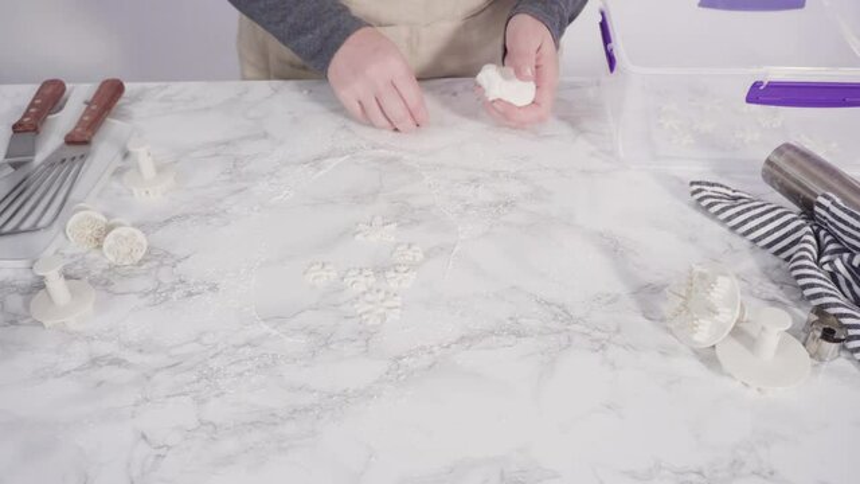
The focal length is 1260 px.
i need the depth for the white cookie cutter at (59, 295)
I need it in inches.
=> 38.7 in
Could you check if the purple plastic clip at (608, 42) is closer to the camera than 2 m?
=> Yes
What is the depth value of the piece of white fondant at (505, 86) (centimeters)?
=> 113.9 cm
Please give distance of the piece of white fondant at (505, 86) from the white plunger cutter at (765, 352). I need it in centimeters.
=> 35.0 cm
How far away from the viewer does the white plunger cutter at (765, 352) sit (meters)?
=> 0.940 m
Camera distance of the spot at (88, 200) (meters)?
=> 1.095 m
